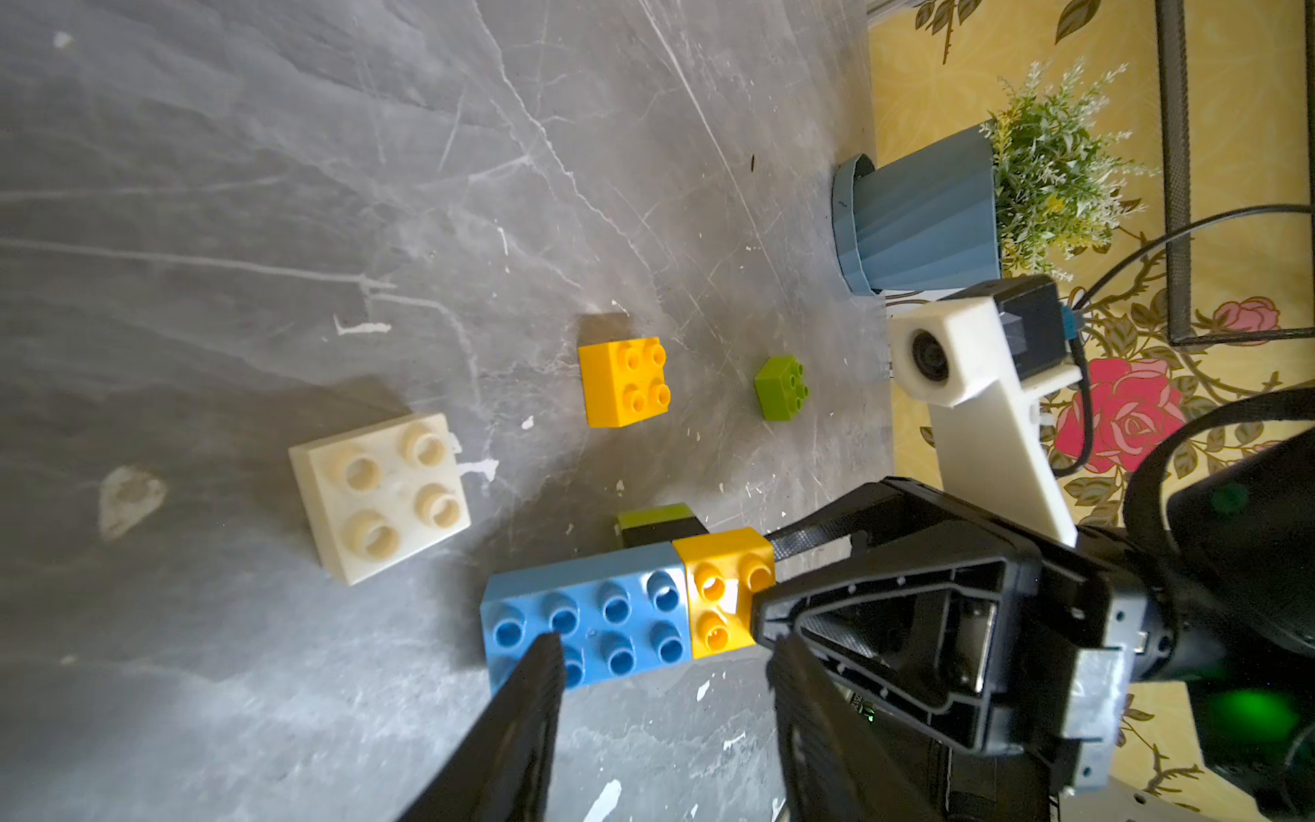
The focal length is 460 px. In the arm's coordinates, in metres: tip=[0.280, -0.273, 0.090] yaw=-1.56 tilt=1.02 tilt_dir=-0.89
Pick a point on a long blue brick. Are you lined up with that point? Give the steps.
Long blue brick: at (591, 618)
Where the gripper would land if it went straight down: (511, 605)
Offset right in the picture ≈ 0.020 m
Offset up in the picture ≈ -0.006 m
Picture right, in the arm's axes = (cos(yaw), sin(yaw)) = (cos(-1.56), sin(-1.56)) = (0.011, -1.000)
Picture up, in the arm's axes = (-sin(yaw), cos(yaw)) = (1.000, 0.011)
Move = offset right · picture right + offset up · picture up = 0.020 · (0.011, -1.000) + (-0.006) · (1.000, 0.011) = (-0.006, -0.020) m
New position = tip + move = (0.280, -0.273) + (-0.006, -0.020) = (0.274, -0.293) m
Length of the move = √((-0.006)² + (-0.020)²) = 0.021 m
Lined up (within 0.02 m)? 0.021 ≥ 0.02, so no
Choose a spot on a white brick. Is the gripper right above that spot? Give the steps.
White brick: at (379, 499)
Where the gripper would land if it went straight down: (511, 605)
Offset right in the picture ≈ -0.031 m
Offset up in the picture ≈ 0.029 m
Picture right, in the arm's axes = (cos(yaw), sin(yaw)) = (cos(-1.56), sin(-1.56)) = (0.011, -1.000)
Picture up, in the arm's axes = (-sin(yaw), cos(yaw)) = (1.000, 0.011)
Move = offset right · picture right + offset up · picture up = -0.031 · (0.011, -1.000) + 0.029 · (1.000, 0.011) = (0.029, 0.031) m
New position = tip + move = (0.280, -0.273) + (0.029, 0.031) = (0.309, -0.242) m
Length of the move = √(0.029² + 0.031²) = 0.042 m
Lined up (within 0.02 m)? 0.042 ≥ 0.02, so no
